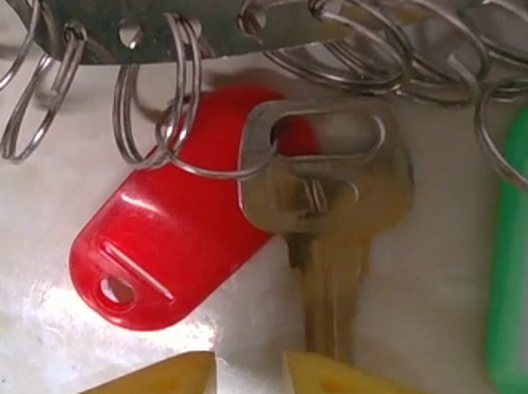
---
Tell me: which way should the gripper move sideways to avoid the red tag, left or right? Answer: right
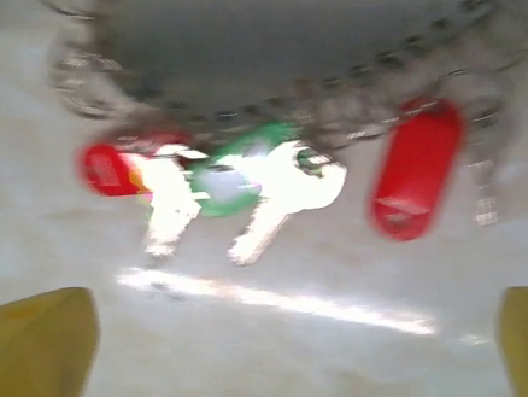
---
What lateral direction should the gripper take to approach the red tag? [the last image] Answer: right
